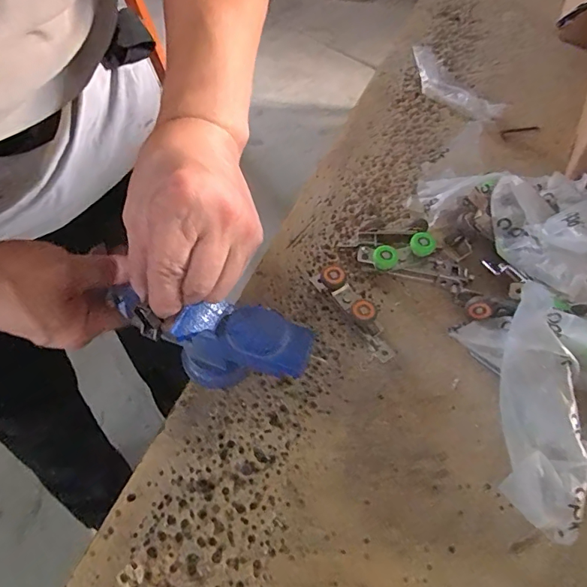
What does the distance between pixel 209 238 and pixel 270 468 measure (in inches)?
7.06

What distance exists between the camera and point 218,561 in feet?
0.96

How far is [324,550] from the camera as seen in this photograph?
0.978 ft

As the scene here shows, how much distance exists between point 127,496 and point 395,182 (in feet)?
1.30

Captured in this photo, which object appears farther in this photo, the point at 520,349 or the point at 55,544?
the point at 55,544

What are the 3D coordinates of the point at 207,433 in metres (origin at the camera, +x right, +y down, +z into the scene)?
(-0.065, 0.106, 0.339)

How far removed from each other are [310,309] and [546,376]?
0.19 metres

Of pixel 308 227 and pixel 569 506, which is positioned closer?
pixel 569 506

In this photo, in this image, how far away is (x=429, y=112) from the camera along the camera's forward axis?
563 mm

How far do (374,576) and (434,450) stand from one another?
0.317 ft

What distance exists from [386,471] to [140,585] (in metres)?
0.18

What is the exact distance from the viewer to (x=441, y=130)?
1.798ft

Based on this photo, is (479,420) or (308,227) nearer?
(479,420)

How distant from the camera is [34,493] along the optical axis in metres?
1.08

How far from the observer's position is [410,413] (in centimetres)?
35.1

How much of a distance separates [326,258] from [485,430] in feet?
0.66

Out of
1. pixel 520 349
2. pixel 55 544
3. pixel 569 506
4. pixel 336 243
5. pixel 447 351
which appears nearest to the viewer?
pixel 569 506

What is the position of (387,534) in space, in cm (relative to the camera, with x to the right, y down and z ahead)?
(6.4, 16.5, 30.5)

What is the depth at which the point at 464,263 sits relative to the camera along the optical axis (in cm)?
42.8

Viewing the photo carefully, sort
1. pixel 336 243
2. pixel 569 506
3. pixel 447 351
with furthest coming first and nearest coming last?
pixel 336 243 → pixel 447 351 → pixel 569 506

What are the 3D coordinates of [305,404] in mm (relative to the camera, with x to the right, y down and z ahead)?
(10, 88, 354)

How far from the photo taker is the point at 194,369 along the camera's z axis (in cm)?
35.2

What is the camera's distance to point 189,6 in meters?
0.28
